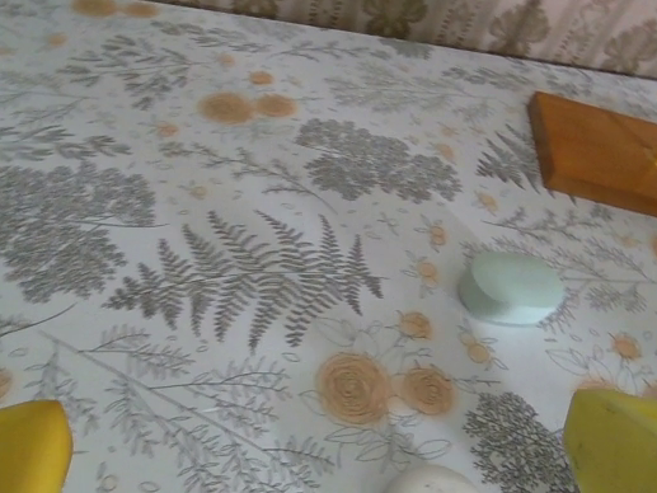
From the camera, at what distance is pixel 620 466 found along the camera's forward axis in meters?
0.083

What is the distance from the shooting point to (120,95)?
14.50 inches

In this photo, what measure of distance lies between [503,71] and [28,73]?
44.3cm

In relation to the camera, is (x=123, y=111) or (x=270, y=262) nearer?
(x=270, y=262)

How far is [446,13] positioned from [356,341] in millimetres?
398

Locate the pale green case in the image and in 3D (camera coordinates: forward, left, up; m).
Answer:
(512, 287), at (0.295, -0.108, -0.024)

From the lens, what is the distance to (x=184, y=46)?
0.428m

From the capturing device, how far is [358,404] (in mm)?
256

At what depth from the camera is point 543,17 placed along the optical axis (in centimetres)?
53.1

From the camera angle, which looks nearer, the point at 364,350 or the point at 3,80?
the point at 364,350

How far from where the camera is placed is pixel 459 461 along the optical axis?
0.816 ft

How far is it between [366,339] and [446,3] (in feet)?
1.295

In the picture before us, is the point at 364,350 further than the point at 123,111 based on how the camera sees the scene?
No

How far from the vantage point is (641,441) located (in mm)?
78

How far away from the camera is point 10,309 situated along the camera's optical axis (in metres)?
0.245

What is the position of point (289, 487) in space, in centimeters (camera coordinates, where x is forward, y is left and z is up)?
(22.4, 1.8, -10.9)

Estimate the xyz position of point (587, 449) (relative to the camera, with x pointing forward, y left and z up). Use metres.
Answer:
(0.092, -0.047, -0.037)

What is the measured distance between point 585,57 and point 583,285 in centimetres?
35.3
